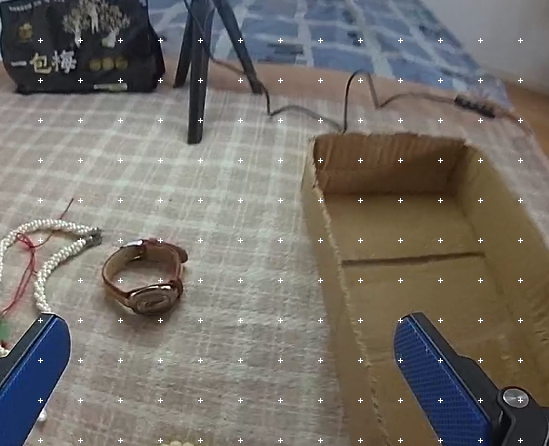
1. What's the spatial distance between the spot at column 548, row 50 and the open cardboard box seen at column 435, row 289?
About 182.5 cm.
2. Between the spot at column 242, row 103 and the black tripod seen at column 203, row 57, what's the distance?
About 9.2 cm.
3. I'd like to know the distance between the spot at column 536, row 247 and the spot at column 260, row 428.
About 24.1 cm.
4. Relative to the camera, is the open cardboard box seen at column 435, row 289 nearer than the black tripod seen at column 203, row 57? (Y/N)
Y.
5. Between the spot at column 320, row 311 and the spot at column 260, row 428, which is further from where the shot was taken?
The spot at column 320, row 311.
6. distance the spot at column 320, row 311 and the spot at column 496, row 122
About 43.9 cm.
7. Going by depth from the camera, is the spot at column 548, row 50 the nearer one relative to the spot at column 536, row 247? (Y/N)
N.
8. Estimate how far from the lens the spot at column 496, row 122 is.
About 50.5 cm.
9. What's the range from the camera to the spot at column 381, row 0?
About 105.4 cm.
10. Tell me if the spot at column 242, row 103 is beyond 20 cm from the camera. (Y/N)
Y.
